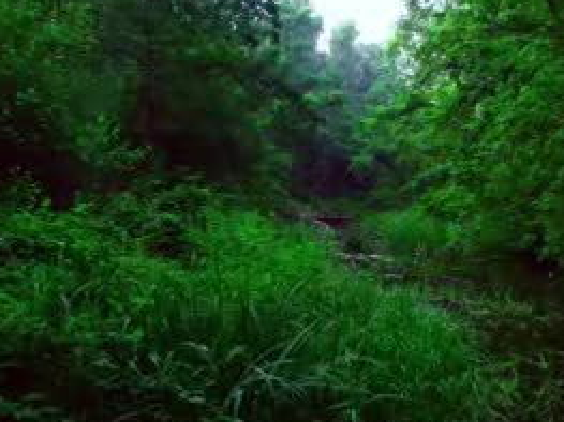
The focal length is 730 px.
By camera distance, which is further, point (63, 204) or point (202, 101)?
point (202, 101)

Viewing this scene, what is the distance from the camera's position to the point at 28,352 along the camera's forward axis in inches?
115

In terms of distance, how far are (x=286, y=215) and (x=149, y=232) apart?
389 inches

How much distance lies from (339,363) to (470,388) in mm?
1165

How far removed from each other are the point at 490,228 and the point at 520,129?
5.30 metres

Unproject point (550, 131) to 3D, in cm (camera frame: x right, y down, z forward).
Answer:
(289, -85, 781)

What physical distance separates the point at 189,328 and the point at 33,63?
600 centimetres

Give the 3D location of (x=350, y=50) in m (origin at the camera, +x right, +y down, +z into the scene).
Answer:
(4.97, -11.53, 52.88)

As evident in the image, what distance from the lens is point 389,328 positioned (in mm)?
5433

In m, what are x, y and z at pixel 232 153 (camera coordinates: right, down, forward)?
(-1.07, -1.26, 16.12)

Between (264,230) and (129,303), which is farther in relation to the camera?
(264,230)

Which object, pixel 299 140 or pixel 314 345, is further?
pixel 299 140

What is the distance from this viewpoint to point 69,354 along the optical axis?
3.00 metres

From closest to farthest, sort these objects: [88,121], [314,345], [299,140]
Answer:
[314,345], [88,121], [299,140]

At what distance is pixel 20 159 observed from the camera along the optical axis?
8.60m

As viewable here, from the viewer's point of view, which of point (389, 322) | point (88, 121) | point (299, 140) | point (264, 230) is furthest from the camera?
point (299, 140)

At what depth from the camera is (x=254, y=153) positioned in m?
16.5

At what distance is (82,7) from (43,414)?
10.2 metres

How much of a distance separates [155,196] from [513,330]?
4.95 m

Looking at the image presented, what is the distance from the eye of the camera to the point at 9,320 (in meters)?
2.90

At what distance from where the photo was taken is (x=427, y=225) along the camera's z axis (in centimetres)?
2028

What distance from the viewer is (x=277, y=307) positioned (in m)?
4.43

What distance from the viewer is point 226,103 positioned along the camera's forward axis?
1537 centimetres
